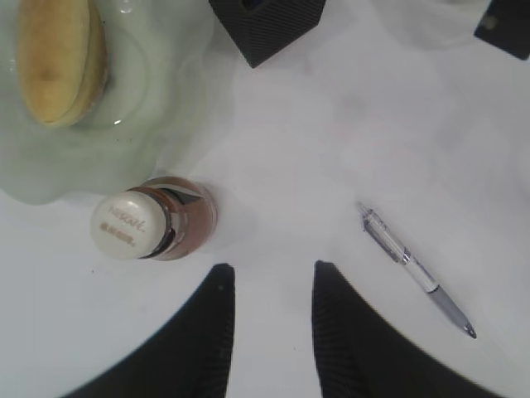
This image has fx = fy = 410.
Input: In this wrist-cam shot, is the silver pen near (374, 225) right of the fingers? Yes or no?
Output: yes
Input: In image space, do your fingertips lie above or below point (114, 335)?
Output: above
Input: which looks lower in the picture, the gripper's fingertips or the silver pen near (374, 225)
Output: the gripper's fingertips
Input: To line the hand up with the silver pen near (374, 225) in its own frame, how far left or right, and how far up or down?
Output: 0.089 m to the right, 0.083 m down
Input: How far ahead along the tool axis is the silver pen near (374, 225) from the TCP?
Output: about 0.211 m
